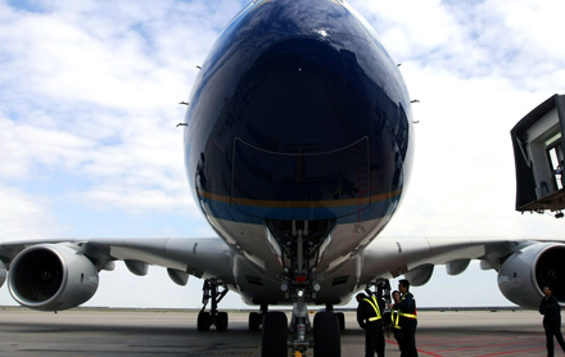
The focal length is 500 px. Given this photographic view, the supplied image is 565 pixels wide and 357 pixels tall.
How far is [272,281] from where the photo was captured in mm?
10508

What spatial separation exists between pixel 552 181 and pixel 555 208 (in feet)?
2.86

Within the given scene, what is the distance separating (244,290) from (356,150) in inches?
320

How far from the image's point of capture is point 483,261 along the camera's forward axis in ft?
47.8

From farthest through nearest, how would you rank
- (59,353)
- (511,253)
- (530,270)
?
(511,253), (530,270), (59,353)

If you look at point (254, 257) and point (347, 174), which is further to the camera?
point (254, 257)

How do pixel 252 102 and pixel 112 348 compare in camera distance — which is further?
pixel 112 348

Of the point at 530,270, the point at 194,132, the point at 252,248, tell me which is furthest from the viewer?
the point at 530,270

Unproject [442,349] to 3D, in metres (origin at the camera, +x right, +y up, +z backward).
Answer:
(3.13, -3.35, -9.78)

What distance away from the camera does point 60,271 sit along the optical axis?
12.8 meters

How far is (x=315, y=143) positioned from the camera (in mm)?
5118

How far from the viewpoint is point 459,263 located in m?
15.2

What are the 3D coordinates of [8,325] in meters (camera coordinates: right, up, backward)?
(-9.15, -4.90, -17.25)

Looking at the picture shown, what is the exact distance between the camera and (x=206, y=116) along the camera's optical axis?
17.9 feet

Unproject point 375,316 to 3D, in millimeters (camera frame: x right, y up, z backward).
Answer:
(1227, -1814, -6597)

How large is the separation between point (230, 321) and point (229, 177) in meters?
24.7

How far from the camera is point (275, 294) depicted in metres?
12.3

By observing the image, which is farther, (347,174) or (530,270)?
(530,270)

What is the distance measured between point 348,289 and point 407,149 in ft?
23.0

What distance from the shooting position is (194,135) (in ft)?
19.2

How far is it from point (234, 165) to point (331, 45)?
1649 millimetres

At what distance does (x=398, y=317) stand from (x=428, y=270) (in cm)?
932

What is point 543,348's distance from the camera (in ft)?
32.2
